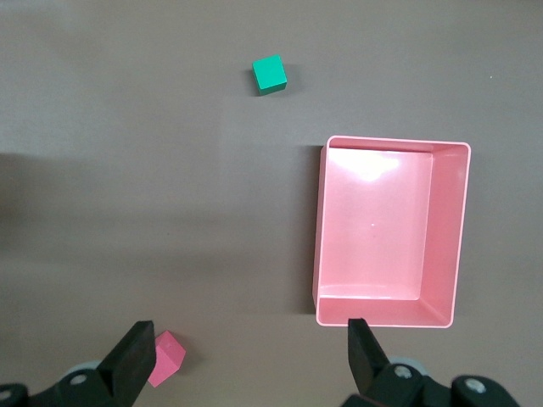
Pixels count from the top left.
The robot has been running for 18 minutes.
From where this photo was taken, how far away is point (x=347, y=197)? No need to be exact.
About 63 centimetres
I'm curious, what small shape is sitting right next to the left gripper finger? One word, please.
Cube
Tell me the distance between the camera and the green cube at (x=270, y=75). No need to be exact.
About 56 centimetres
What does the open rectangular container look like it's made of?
Shiny plastic
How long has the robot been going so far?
It has been running for 18 minutes.
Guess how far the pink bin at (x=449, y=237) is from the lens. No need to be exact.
About 58 centimetres
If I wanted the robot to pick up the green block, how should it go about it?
Close the fingers gently on two opposite sides of the block and lift it straight up.
